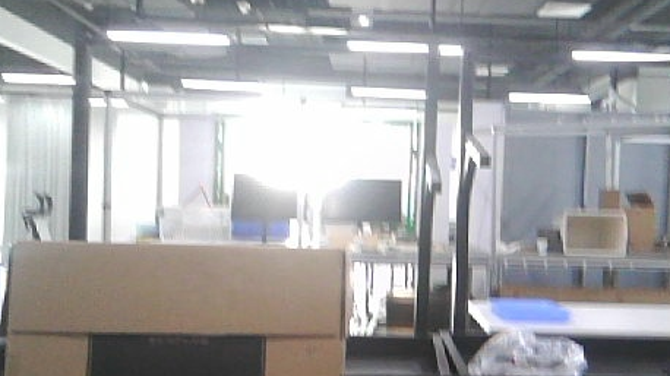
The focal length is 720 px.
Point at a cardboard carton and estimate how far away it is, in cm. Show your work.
Position in the image: (176, 337)
Endpoints: (9, 318), (344, 321)
Apparent size = √((344 - 9)² + (321 - 318)²) = 335 px
True size ≈ 47.9 cm
Depth = focal length × true size / apparent size = 720 × 47.9 / 335 = 102.9 cm
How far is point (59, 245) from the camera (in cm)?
107.0
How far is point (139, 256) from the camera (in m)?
1.08
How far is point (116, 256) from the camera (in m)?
1.08
